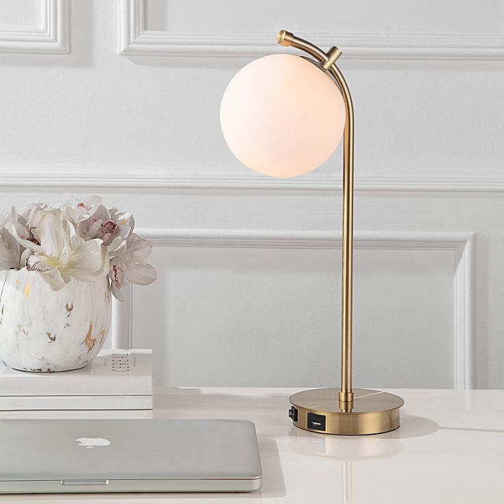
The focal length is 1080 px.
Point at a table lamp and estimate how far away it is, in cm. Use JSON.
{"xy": [294, 145], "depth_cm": 126.4}
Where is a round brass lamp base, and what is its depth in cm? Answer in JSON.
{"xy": [345, 414], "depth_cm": 131.4}
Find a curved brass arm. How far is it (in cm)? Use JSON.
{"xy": [348, 205], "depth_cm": 135.8}
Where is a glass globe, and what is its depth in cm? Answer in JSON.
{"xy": [282, 116], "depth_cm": 125.4}
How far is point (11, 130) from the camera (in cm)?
182.9
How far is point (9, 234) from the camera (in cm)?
140.0
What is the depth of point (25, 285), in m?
1.379
